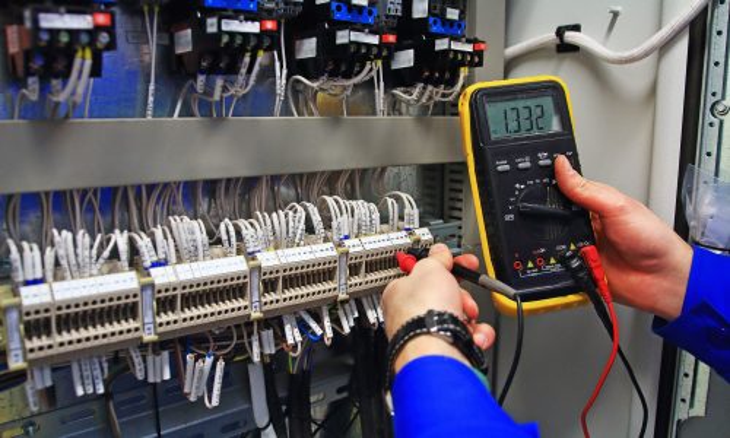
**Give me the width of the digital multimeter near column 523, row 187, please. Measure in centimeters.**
Looks like 9.4 cm.

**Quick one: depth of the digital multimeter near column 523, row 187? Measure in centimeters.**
67.9 cm, roughly.

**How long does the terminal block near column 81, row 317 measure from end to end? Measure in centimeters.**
Estimated 8.8 cm.

